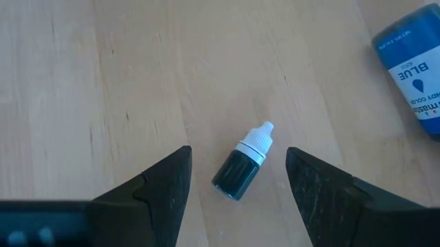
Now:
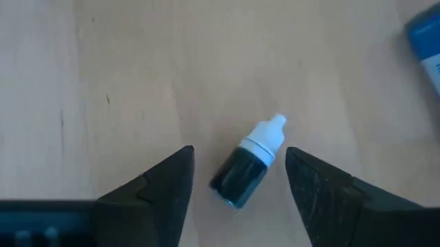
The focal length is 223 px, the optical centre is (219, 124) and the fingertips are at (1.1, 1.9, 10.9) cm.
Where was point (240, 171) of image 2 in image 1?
[237, 169]
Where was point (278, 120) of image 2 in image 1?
[267, 126]
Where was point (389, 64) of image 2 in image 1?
[361, 73]
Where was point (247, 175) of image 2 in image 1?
[243, 173]
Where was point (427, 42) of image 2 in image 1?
[391, 54]
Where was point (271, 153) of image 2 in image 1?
[262, 154]
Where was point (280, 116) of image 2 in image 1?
[268, 123]
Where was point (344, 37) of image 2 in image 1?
[320, 52]
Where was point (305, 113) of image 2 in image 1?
[291, 119]
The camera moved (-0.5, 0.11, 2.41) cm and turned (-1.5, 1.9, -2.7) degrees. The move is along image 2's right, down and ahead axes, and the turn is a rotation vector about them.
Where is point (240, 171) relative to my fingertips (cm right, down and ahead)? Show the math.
In image 1: (237, 169)
Lens distortion: small, but the shift is too small to rely on once the turn is undone
Depth by eye ≈ 9.8 cm
Right of the camera = (x − centre x) × depth / focal length = (240 − 219) × 9.8 / 223 = 0.9 cm
Down from the camera = (y − centre y) × depth / focal length = (171 − 124) × 9.8 / 223 = 2.1 cm
Offset = (right, down, depth) − fingertips = (0.9, 2.1, 9.8) − (1.1, 1.9, 10.9) = (-0.2, 0.2, -1.1) cm
Between the fingers? yes
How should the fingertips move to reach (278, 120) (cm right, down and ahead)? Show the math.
In image 1: (267, 126)
Lens distortion: small
Corrected for the turn = (267, 126) rotated by (1.5, -1.9, 2.7) degrees = (259, 122)
Parallax in x = 259 − 278 = -19 px
Pixels from centre = 259 − 219 = 40 px
Depth = (focal length × move right − pixels from centre × move ahead) / parallax = (223 × (-0.5) − 40 × 2.41) / (-19) = (-111.5 − 96.4) / (-19) = -207.9 / (-19) = 10.9 cm
Right of the camera = (x − centre x) × depth / focal length = (278 − 219) × 10.9 / 223 = 2.9 cm
Down from the camera = (y − centre y) × depth / focal length = (120 − 124) × 10.9 / 223 = -0.2 cm
Offset = (right, down, depth) − fingertips = (2.9, -0.2, 10.9) − (1.1, 1.9, 10.9) = (1.8, -2.1, 0.0) cm
Between the fingers? no
